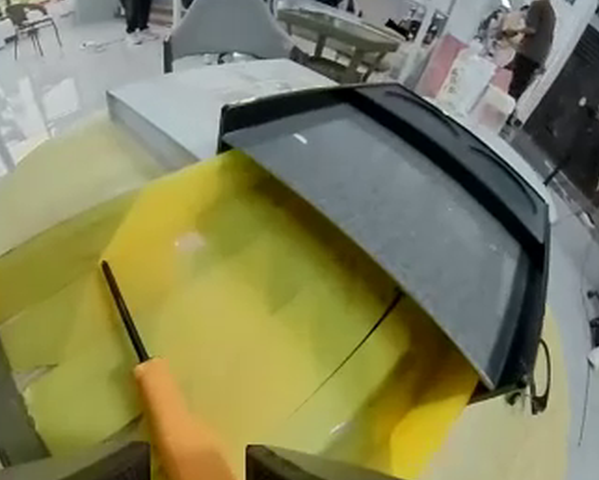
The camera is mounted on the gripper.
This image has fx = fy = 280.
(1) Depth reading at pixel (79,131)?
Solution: About 24.6 centimetres
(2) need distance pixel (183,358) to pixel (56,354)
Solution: About 7.2 centimetres
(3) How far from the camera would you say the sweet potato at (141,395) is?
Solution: The camera can't see the sweet potato from here.
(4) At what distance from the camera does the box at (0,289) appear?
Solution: About 9.2 centimetres
